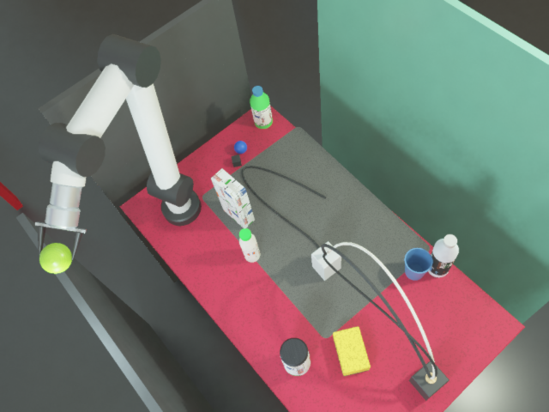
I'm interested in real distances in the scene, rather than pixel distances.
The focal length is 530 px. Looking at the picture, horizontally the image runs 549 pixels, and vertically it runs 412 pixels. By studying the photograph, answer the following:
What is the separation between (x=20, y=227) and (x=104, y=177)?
1.231 meters

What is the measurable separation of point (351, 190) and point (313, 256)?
278 mm

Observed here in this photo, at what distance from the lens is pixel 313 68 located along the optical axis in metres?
2.849

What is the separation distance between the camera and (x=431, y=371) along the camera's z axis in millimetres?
1220

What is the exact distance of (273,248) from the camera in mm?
1466

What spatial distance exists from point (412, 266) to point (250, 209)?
0.458 metres

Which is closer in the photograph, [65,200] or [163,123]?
[65,200]

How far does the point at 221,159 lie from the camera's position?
162.2cm

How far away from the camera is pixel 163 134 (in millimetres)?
1247

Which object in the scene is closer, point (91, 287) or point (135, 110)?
point (135, 110)

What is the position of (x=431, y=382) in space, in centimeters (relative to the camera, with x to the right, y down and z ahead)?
(35.6, 40.1, 120.4)

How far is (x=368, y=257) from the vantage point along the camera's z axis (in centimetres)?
142.6

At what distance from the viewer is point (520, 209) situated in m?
1.453

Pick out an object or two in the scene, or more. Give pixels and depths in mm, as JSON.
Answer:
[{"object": "box", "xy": [233, 198], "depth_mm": 1345}, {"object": "bottle", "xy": [261, 108], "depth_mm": 1572}, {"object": "can", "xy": [295, 356], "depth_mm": 1203}]

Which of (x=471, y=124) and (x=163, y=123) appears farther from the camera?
(x=471, y=124)

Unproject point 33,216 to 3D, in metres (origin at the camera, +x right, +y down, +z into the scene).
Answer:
(-1.177, 0.052, 2.584)

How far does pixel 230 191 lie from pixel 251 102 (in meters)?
0.352

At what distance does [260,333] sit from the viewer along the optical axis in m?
1.359
